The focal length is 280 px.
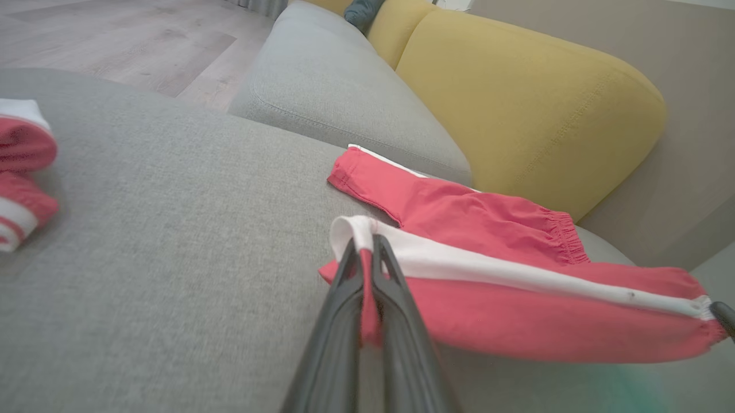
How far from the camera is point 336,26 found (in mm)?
1515

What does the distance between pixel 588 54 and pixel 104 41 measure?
1718 mm

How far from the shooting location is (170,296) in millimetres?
146

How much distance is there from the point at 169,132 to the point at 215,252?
0.155 metres

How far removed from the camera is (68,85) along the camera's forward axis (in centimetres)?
25.2

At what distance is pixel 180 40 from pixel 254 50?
0.499 m

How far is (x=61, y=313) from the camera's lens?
0.121 meters

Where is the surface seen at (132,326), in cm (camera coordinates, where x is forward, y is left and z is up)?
(13.0, 11.3, -5.2)

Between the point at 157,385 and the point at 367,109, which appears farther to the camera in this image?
the point at 367,109

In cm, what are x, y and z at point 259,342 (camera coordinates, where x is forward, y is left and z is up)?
(14.7, 5.7, -6.6)

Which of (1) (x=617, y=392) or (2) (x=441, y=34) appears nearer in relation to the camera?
(1) (x=617, y=392)

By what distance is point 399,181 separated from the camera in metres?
0.296

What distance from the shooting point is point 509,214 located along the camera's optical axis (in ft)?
0.941

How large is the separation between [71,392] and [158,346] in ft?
0.110

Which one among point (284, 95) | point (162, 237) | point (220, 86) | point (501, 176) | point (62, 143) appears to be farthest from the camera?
point (220, 86)

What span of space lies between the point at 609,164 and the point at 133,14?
228.8 centimetres

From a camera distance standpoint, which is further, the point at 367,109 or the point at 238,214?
the point at 367,109

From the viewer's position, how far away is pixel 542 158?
2.005 ft

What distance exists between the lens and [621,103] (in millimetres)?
534

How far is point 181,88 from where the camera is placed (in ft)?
3.541

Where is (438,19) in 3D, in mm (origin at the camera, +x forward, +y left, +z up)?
(1172, -300, 851)

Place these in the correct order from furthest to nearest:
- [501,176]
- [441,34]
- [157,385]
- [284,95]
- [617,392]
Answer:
[441,34]
[501,176]
[284,95]
[617,392]
[157,385]

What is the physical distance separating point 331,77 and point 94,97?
1.616 feet
